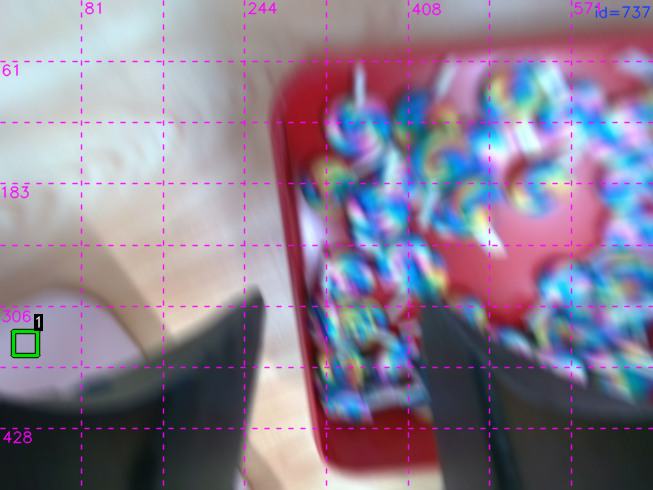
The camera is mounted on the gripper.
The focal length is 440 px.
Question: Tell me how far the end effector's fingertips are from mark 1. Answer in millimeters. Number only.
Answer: 136

